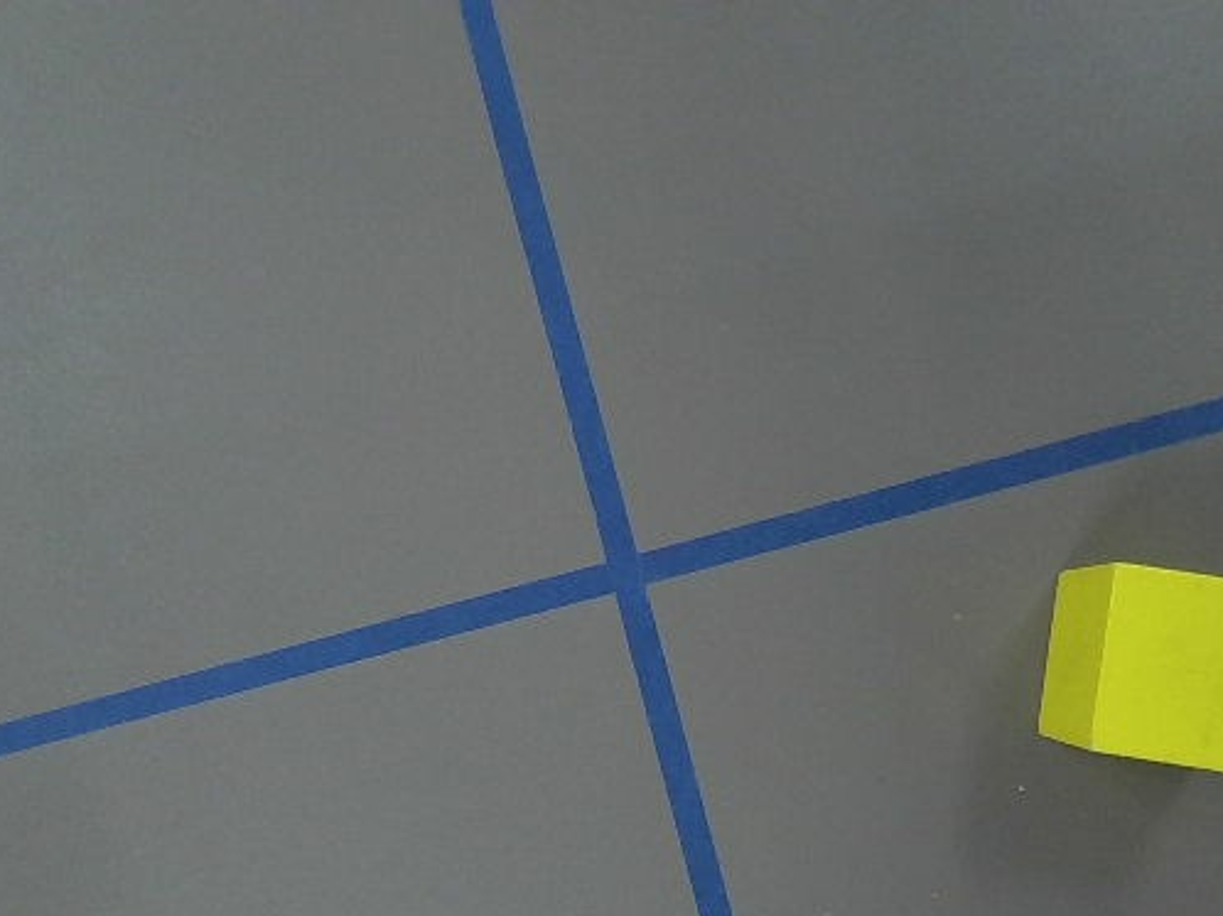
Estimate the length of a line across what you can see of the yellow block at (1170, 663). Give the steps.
Actual size: about 5.0 cm
Endpoints: (1156, 759), (1185, 572)
Size in pixels = sqrt((1185 - 1156)^2 + (759 - 572)^2) = 189 px
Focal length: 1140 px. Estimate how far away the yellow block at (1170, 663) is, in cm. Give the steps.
Distance from the camera = focal length * actual size / size in pixels = 1140 * 5.0 / 189 = 30.2 cm
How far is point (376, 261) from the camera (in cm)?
36.6
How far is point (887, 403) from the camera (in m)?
0.354
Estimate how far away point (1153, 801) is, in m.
0.348
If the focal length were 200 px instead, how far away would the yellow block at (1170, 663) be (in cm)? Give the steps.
Distance from the camera = focal length * actual size / size in pixels = 200 * 5.0 / 189 = 5.3 cm
